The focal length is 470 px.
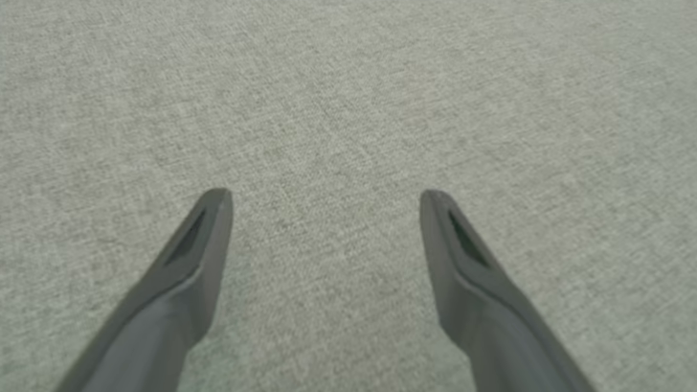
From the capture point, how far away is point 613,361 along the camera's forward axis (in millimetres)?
112

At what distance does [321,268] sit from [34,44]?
13.9cm

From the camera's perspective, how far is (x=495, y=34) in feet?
0.674

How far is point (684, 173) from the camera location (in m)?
0.161

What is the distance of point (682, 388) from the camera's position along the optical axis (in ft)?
0.363

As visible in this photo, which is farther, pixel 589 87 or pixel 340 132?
pixel 589 87

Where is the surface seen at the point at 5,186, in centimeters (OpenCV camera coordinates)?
(-9.0, -0.2, 11.5)

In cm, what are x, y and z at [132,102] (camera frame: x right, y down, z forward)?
(-6.9, -3.0, 14.4)

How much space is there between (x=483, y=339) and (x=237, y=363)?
49 mm

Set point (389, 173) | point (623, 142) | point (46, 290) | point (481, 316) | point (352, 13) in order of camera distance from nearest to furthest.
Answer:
point (481, 316), point (46, 290), point (389, 173), point (623, 142), point (352, 13)

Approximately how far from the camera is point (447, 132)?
0.154m

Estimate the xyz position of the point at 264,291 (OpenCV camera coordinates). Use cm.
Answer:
(-1.9, 2.2, 10.7)

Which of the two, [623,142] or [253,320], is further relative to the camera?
[623,142]

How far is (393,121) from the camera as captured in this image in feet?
0.506

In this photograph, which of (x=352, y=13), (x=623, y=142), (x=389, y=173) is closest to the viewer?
(x=389, y=173)

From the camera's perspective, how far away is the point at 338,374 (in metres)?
0.098

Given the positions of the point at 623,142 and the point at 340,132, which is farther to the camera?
the point at 623,142

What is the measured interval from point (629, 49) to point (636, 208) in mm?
107

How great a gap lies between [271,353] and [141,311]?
0.036m

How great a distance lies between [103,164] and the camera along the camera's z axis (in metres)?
0.125

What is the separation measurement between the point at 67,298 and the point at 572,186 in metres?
0.141

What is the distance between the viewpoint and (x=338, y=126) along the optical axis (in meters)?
0.149
